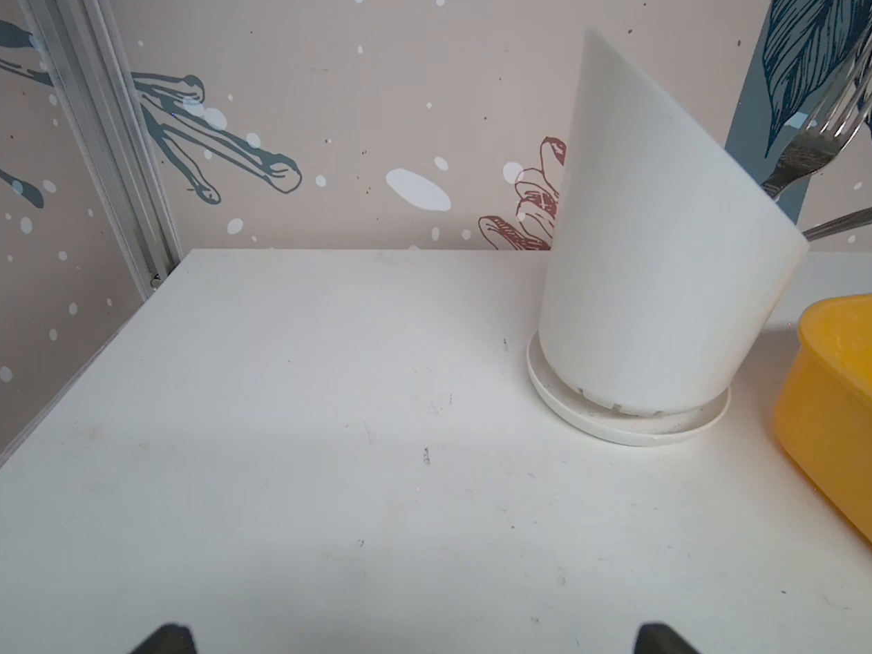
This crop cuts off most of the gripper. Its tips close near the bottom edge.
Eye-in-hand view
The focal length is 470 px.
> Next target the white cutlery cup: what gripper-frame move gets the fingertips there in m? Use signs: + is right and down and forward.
0.10, -0.05, 0.13
